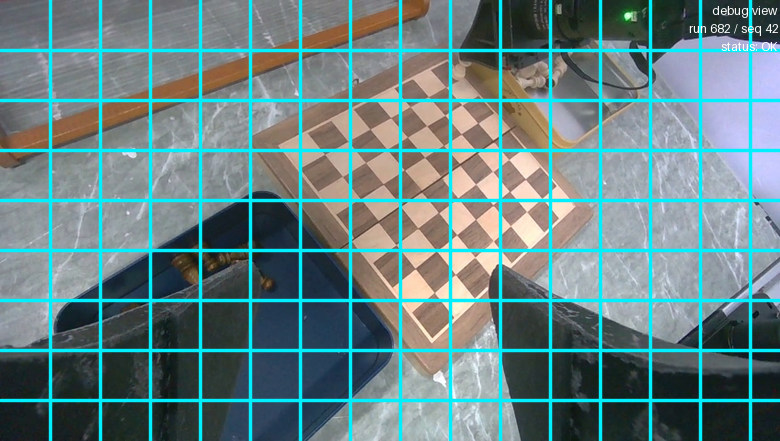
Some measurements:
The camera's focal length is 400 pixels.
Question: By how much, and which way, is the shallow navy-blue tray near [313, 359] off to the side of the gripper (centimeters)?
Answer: Something like 6.1 cm left.

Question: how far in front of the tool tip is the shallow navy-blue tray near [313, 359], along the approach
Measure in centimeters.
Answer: 4.8 cm in the pointing direction.

